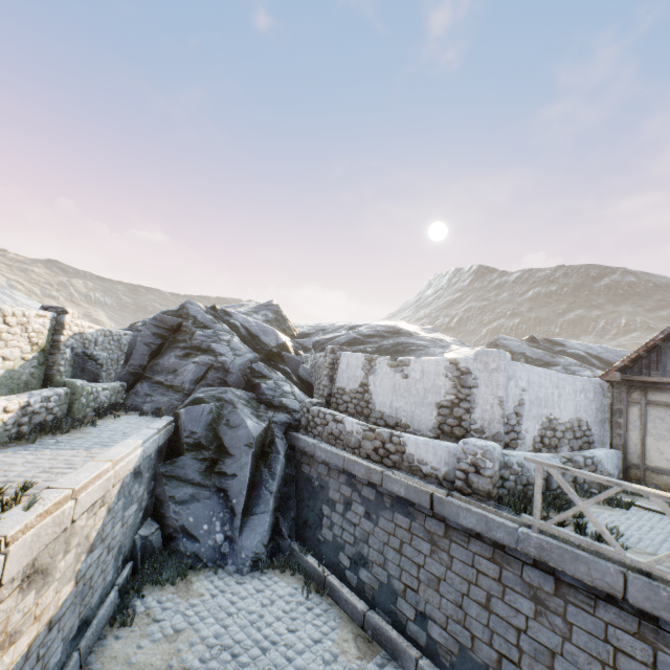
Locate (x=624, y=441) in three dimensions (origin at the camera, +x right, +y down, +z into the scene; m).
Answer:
(8.15, 2.99, 9.44)

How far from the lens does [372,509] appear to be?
8414mm

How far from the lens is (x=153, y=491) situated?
384 inches

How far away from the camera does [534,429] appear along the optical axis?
835 centimetres

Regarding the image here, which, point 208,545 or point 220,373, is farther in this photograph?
point 220,373

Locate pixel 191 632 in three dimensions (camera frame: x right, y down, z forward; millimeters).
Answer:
(-2926, 6053, 6809)

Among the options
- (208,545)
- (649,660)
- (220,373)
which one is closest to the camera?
(649,660)

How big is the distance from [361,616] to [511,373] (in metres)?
6.48

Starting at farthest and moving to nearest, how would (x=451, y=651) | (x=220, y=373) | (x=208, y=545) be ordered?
(x=220, y=373), (x=208, y=545), (x=451, y=651)

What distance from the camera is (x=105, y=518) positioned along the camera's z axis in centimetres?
634

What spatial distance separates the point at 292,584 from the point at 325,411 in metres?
4.63

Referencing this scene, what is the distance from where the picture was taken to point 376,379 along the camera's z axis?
420 inches

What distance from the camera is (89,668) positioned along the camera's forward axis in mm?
5820

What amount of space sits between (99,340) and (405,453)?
1167cm

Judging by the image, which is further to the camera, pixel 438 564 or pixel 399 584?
pixel 399 584

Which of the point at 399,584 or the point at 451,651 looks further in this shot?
the point at 399,584

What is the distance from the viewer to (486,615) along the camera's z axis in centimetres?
590

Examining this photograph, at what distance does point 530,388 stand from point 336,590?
688 cm

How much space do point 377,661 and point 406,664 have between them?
59 cm

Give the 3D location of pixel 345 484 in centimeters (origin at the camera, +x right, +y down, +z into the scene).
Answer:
(31, 416, 934)

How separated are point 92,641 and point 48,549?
11.1 feet

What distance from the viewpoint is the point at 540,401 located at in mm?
8539

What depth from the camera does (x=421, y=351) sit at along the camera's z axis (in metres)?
23.3
